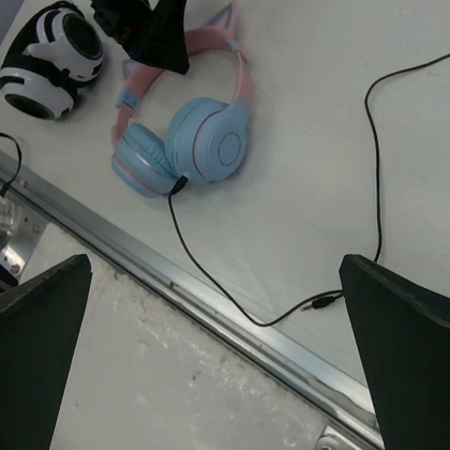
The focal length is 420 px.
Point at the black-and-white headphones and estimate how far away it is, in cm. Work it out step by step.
Position in the image: (54, 59)
Edges: (16, 108), (85, 19)
Apparent span = √((85 - 16)² + (108 - 19)²) = 113 px
Actual span ≈ 15.0 cm
Distance from the camera = focal length × actual span / apparent span = 420 × 15.0 / 113 = 55.8 cm
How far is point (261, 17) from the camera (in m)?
0.486
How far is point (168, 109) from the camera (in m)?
0.516
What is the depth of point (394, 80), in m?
0.393
